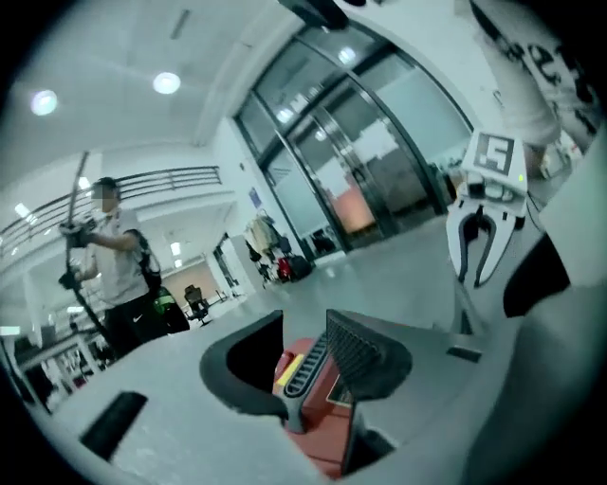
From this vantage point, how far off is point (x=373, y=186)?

Close to 2.020 metres.

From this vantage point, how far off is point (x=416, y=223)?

Close to 1.808 metres.

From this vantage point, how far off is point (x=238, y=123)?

Close to 3.124 metres.

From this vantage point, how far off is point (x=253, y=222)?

Close to 2.831 metres.

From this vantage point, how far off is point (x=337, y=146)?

Close to 2.084 metres.

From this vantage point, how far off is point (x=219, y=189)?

Close to 3.314 metres.

